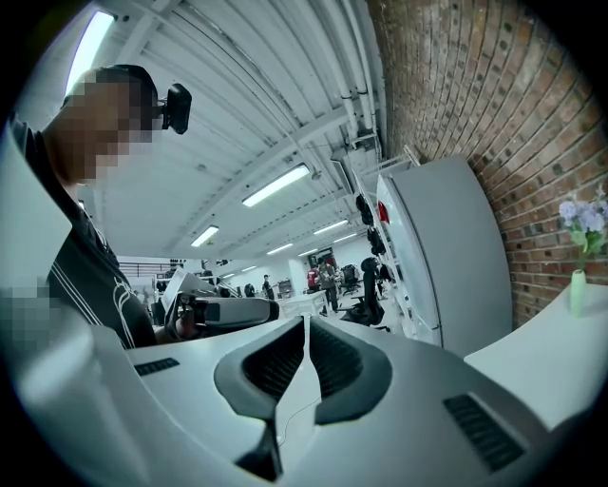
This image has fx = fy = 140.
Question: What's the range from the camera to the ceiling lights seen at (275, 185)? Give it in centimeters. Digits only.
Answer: 216.1

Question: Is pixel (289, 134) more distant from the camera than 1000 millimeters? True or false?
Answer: True

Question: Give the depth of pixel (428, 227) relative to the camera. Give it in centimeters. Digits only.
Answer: 58.7

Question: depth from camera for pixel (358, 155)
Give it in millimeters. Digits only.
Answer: 1949

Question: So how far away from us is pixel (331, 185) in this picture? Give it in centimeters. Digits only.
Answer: 323.2

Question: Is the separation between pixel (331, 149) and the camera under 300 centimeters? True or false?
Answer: True

